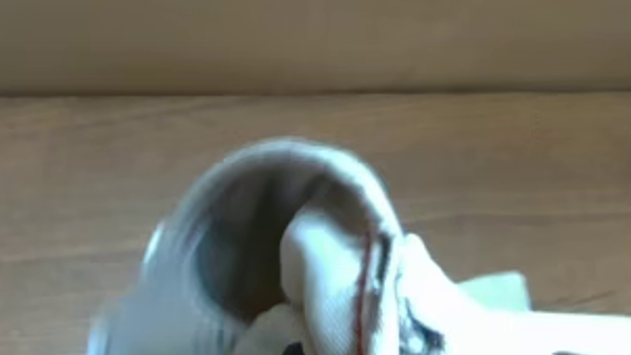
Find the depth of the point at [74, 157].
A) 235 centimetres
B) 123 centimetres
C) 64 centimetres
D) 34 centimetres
C) 64 centimetres
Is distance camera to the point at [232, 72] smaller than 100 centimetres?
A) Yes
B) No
A) Yes
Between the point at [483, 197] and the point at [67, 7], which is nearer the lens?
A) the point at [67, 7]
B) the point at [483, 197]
A) the point at [67, 7]
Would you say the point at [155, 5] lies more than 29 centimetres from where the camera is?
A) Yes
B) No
A) Yes
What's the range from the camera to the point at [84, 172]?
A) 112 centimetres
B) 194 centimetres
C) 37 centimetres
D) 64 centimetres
D) 64 centimetres
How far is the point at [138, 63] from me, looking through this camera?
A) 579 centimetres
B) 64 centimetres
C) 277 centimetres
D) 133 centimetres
B) 64 centimetres
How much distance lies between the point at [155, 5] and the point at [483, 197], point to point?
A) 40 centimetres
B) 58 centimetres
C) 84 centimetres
A) 40 centimetres
